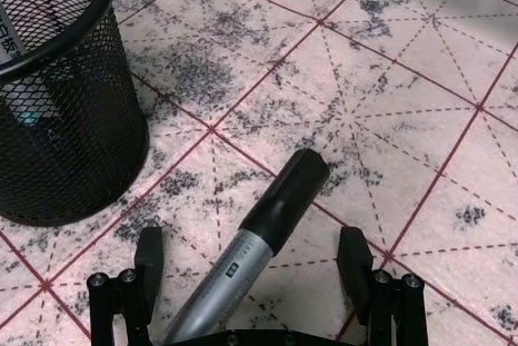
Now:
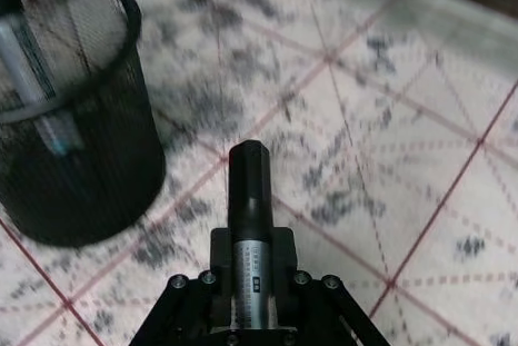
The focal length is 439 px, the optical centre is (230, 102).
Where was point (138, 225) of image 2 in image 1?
[120, 200]
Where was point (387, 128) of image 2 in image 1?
[382, 94]
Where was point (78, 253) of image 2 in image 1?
[56, 231]
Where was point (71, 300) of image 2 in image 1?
[50, 282]
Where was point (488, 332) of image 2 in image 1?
[489, 303]
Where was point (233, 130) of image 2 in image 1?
[221, 99]
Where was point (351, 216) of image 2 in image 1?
[346, 187]
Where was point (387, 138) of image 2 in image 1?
[383, 105]
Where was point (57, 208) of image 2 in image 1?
[30, 185]
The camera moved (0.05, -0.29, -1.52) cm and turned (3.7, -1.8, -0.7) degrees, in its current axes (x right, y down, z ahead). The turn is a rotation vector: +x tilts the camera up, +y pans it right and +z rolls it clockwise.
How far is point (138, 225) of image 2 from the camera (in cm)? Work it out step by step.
Match in image 1: (120, 200)
Lens distortion: small
Corrected for the turn = (120, 200) rotated by (-3.7, 1.8, 0.7) degrees = (131, 228)
Parallax in x = 131 - 138 = -7 px, too small to triangulate
Depth ~ 21.4 cm
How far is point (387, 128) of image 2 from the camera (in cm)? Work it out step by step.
Match in image 1: (382, 94)
Lens distortion: small
Corrected for the turn = (382, 94) rotated by (-3.7, 1.8, 0.7) degrees = (398, 124)
Parallax in x = 398 - 387 = 11 px
Pixels from centre = 398 - 230 = 168 px
Depth = (focal length * move right - pixels from centre * move ahead) / parallax = (439 * 0.05 - 168 * (-1.52)) / 11 = (21.95 - (-255.36)) / 11 = 277.31 / 11 = 25.2 cm
